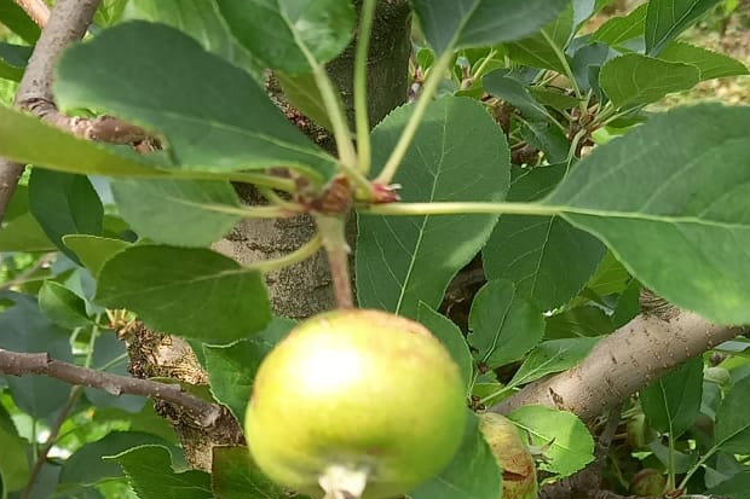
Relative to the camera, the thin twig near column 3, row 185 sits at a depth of 46.6 cm.
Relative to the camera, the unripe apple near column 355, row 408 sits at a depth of 35.3 cm.
